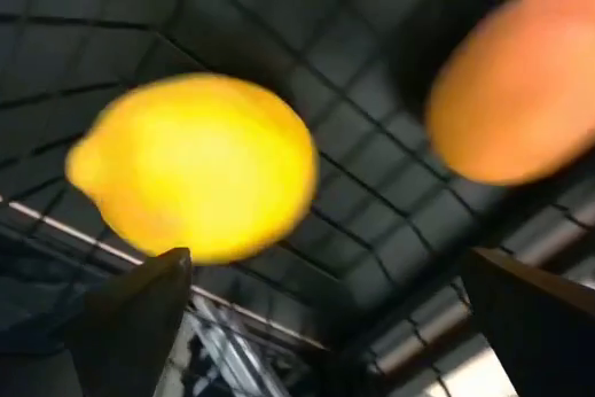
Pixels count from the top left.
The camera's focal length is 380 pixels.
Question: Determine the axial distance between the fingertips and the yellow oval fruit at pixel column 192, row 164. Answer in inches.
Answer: about 1.2 in

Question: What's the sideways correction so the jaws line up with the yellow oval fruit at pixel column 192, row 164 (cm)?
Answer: left 4.9 cm

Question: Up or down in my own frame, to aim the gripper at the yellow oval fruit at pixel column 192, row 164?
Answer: up

